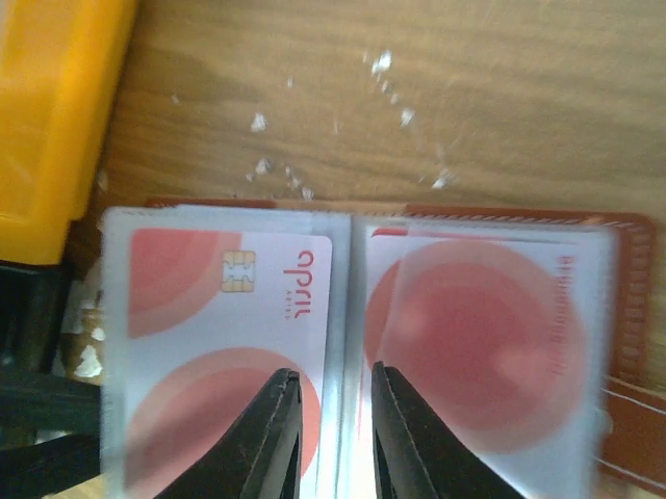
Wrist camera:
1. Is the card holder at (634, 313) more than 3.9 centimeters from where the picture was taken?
Yes.
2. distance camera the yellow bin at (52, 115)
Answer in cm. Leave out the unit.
12.9
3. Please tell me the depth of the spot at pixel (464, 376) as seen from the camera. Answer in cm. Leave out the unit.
10.0
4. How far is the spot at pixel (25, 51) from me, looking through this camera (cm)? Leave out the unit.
12.3
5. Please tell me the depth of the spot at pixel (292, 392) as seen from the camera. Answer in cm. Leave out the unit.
8.4
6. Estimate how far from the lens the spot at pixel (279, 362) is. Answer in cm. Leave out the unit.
10.2
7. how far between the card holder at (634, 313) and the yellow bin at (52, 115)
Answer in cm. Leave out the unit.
17.5
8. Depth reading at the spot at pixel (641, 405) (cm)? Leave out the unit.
8.7
